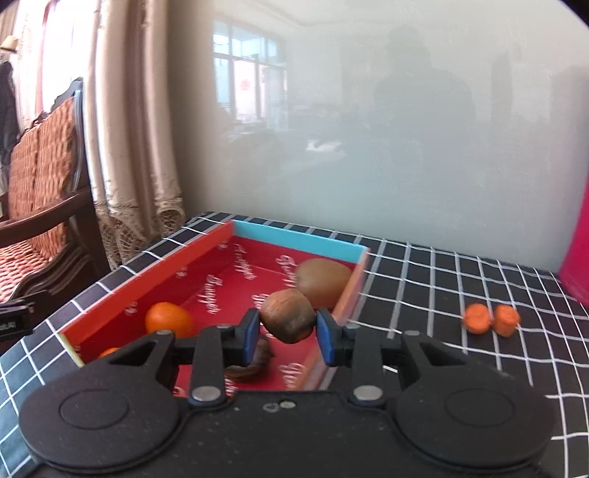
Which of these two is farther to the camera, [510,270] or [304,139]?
[304,139]

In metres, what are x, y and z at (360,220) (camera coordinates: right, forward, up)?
(0.126, 0.464, 0.053)

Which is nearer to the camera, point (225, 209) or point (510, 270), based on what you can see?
point (510, 270)

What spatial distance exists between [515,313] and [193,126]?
644mm

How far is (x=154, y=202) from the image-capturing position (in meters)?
0.549

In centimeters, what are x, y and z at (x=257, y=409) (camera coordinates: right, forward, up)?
(-0.7, 5.2, -3.4)

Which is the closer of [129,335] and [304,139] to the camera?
[129,335]

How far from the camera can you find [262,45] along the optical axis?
1.289ft

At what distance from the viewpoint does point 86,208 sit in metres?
0.542

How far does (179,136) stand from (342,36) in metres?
0.410

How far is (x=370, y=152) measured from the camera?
409 mm

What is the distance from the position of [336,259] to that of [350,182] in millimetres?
211

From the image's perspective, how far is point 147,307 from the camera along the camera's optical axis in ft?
0.761

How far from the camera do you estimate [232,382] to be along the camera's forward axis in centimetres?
19.2

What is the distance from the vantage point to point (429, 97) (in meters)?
0.327

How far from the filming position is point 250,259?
0.343 metres

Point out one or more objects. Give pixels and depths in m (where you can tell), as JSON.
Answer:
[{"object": "dark fruit", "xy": [254, 362]}, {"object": "orange", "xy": [168, 319], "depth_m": 0.203}, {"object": "red tray", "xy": [158, 279], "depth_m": 0.243}, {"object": "checked tablecloth", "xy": [442, 279], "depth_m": 0.312}, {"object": "kiwi", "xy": [324, 281], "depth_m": 0.251}]

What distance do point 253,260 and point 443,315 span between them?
0.234 meters
